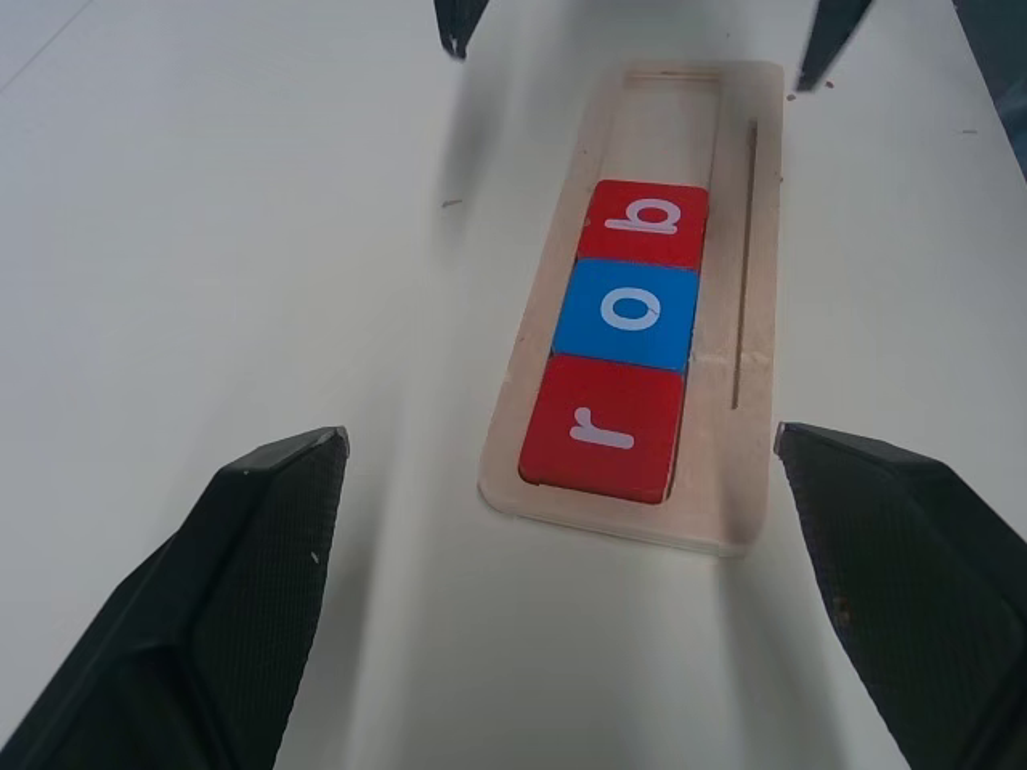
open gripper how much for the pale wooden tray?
5.7 centimetres
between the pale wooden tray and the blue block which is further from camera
The pale wooden tray
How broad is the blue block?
2.8 centimetres
